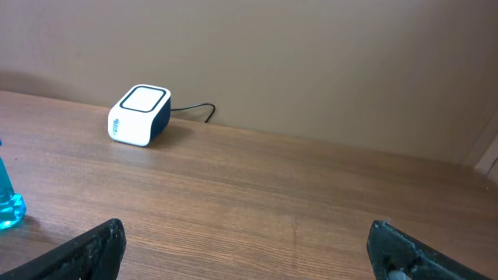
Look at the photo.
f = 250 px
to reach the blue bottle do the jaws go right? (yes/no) No.
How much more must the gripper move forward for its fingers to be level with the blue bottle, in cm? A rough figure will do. 15 cm.
